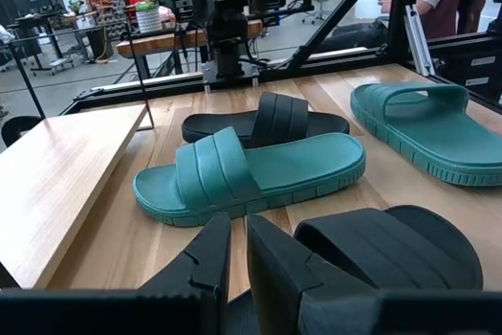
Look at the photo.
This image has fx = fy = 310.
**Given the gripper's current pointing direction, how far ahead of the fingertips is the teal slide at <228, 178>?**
18.7 centimetres.

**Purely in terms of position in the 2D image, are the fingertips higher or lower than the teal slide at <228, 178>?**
Lower.

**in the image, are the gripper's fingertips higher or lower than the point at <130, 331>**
Higher.

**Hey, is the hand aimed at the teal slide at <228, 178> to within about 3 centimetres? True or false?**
False.

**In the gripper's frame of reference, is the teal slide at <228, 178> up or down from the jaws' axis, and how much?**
5.1 centimetres down.

